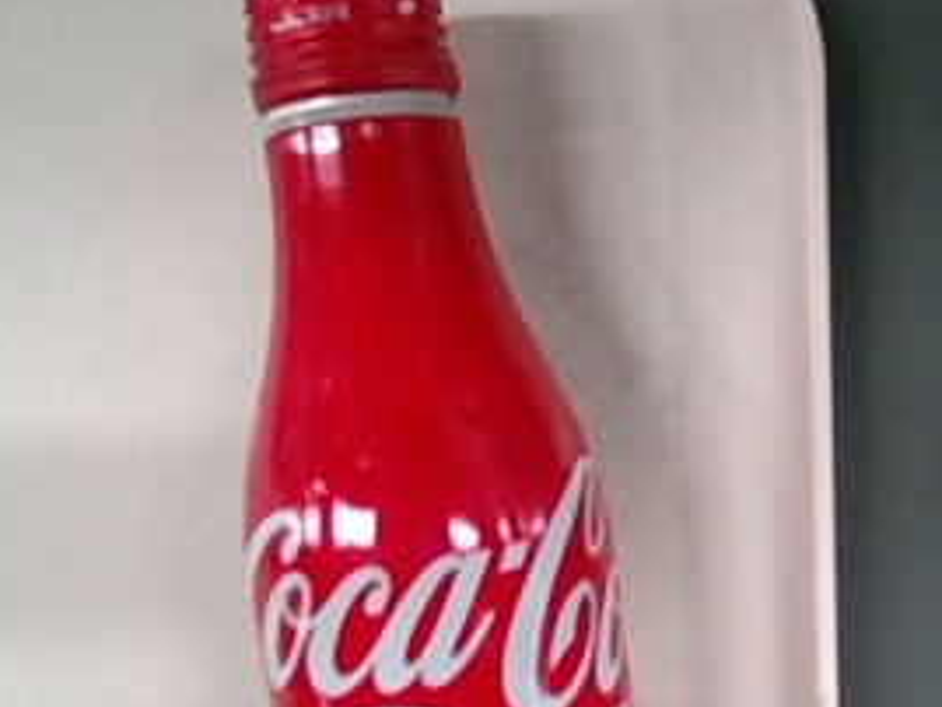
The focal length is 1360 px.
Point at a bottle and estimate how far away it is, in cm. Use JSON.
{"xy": [428, 530], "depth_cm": 16.5}
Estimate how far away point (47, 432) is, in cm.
22.4
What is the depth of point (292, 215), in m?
0.17
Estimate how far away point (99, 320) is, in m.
0.22
